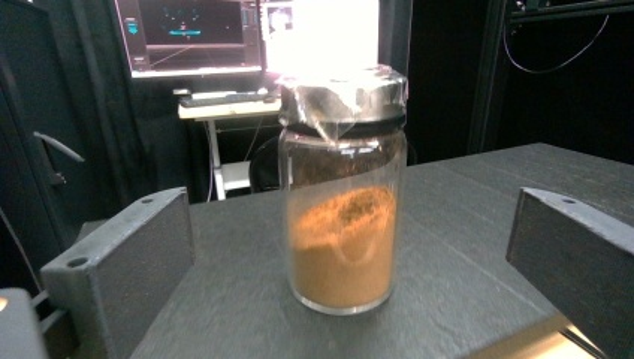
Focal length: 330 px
How much distance separates the camera from point [405, 317]?
A: 33.8 centimetres
B: 7.0 centimetres
C: 15.4 centimetres
Answer: C
What's the depth to point [219, 211]?
A: 26.0 centimetres
B: 8.9 centimetres
C: 15.2 centimetres
Answer: A
Please tell me the depth of point [588, 99] as seen from the camera.
A: 174.2 centimetres
B: 102.7 centimetres
C: 295.4 centimetres
Answer: B
Point [275, 48] is it farther from camera than point [483, 45]?
A: No
B: Yes
Answer: B
i need the depth for point [554, 39]
A: 108.9 centimetres
B: 51.8 centimetres
C: 75.1 centimetres
D: 35.8 centimetres
Answer: A
camera to point [543, 53] distance pls
A: 112.6 centimetres
B: 280.5 centimetres
C: 442.8 centimetres
D: 177.7 centimetres
Answer: A
